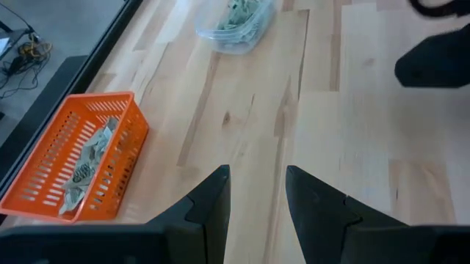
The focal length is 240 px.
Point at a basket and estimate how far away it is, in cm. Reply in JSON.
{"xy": [73, 165], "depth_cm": 30.9}
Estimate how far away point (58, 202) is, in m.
0.290
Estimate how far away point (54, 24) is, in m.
2.604
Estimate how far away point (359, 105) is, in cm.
25.2
